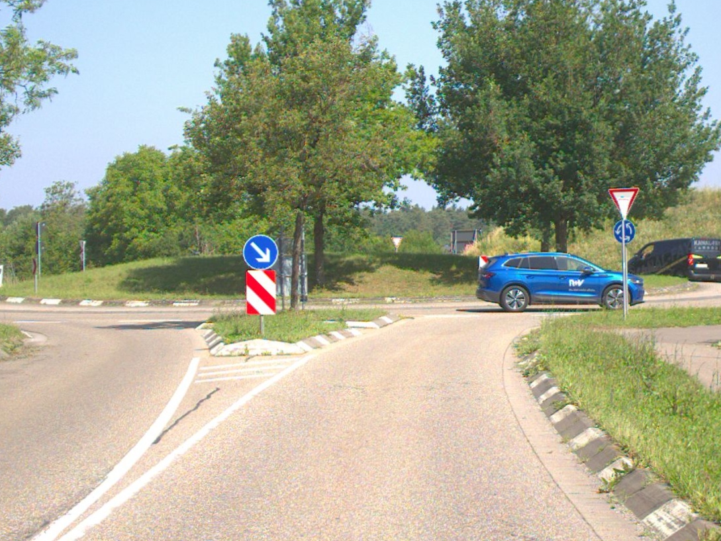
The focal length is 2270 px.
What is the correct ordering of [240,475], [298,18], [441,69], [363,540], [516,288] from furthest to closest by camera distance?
[441,69] → [298,18] → [516,288] → [240,475] → [363,540]

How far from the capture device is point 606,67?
6974cm

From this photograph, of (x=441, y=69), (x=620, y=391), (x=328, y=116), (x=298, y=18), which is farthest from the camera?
(x=441, y=69)

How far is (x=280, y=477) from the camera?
1610 centimetres

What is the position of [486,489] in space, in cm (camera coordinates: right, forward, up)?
(85, 1521, -146)

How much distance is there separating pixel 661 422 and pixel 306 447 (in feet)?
9.97

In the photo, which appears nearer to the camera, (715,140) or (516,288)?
(516,288)

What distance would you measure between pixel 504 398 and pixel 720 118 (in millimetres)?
46411

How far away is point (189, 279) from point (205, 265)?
8.52 ft

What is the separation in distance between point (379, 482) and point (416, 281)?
54317 millimetres

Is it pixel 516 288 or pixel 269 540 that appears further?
pixel 516 288

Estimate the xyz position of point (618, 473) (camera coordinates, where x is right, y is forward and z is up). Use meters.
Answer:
(1.84, 16.15, -1.44)

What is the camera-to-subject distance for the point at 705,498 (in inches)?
518

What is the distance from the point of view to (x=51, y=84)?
148ft

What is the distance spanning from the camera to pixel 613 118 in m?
68.6

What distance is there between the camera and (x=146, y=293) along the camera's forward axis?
2656 inches

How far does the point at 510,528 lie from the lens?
12.9 metres

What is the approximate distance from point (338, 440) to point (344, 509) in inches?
210

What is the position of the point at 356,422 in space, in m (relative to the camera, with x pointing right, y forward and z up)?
(-0.03, 21.27, -1.42)

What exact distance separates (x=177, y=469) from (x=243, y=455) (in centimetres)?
131

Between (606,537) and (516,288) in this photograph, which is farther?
(516,288)

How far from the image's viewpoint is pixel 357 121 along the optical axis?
54.3m

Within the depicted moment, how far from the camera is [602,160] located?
68891 mm
